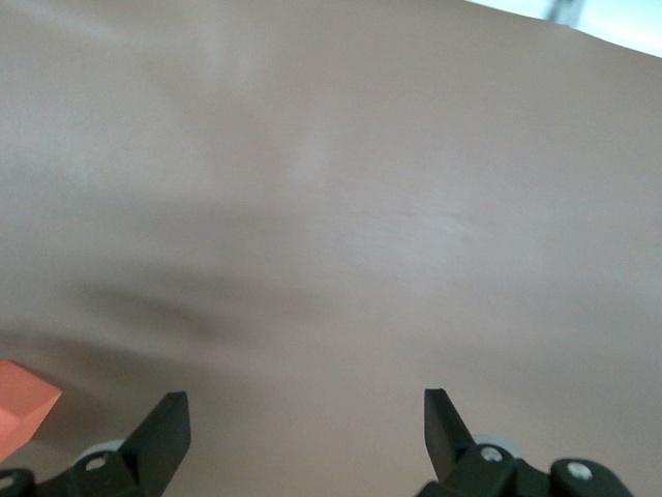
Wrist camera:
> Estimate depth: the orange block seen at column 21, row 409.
0.368 metres
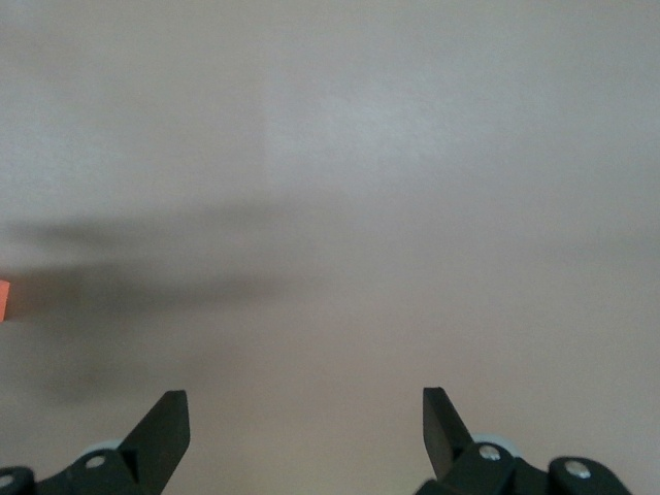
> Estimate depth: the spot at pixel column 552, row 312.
0.603 metres
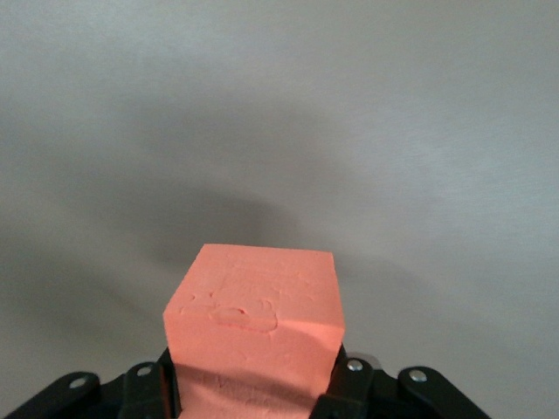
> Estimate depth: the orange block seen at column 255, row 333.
0.112 metres
